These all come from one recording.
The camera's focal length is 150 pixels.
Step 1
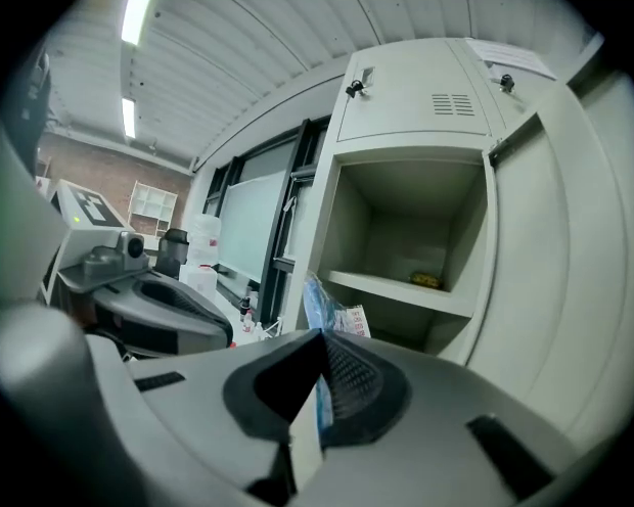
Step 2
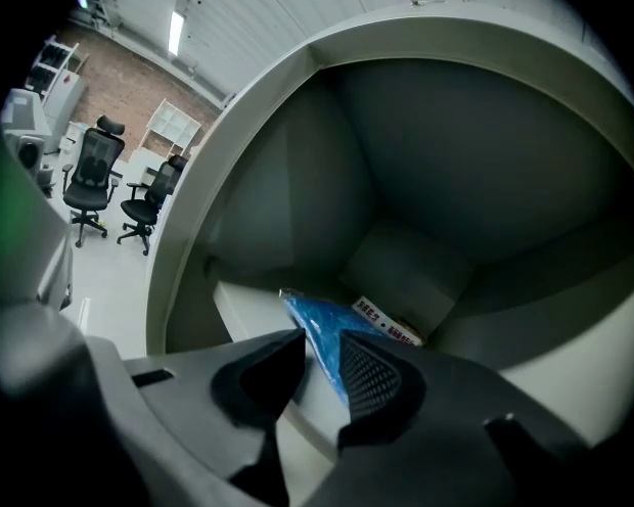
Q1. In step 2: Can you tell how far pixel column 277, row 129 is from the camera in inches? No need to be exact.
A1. 5 inches

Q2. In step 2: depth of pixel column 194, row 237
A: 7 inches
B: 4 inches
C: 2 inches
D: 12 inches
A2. B

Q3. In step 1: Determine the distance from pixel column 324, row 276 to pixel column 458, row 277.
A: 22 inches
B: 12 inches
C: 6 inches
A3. B

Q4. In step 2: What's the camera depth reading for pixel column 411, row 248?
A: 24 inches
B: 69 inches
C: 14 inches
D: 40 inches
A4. C

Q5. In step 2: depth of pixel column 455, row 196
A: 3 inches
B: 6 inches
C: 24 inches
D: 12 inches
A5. B

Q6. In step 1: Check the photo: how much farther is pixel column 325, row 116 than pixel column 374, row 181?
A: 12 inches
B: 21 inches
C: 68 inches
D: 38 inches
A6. D

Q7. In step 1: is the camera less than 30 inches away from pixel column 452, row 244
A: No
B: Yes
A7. B

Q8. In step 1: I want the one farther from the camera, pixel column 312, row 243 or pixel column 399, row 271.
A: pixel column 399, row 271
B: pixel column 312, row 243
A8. A

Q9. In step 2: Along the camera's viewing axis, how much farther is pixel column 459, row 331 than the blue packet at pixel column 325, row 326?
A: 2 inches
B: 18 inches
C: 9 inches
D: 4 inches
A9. A

